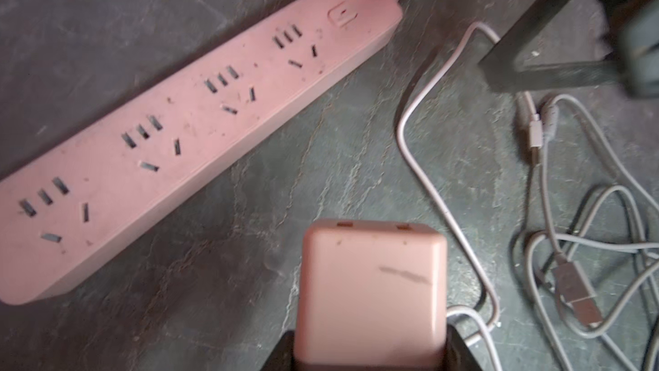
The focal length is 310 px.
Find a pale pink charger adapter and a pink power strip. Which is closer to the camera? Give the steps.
Pale pink charger adapter: at (372, 284), depth ≈ 7.8 cm
Pink power strip: at (44, 227), depth ≈ 12.4 cm
Comparison: 7.8 < 12.4
Answer: pale pink charger adapter
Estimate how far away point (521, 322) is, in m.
0.198
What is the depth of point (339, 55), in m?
0.176
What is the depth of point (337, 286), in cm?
7.8
